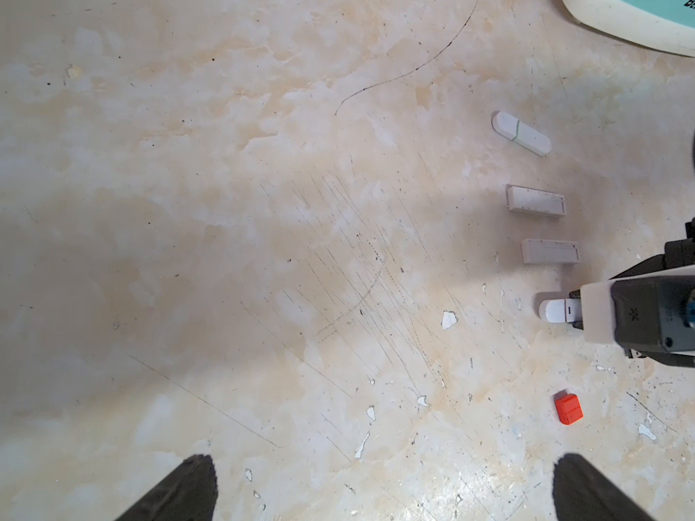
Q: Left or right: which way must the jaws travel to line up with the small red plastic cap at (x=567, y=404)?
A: right
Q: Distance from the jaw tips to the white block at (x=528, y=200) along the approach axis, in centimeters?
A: 22.8
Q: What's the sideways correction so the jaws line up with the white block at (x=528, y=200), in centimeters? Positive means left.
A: -12.2
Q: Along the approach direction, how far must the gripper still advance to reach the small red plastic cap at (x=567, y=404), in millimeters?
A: 137
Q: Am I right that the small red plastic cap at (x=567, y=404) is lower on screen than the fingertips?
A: no
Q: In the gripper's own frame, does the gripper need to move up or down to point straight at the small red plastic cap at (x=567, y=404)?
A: down
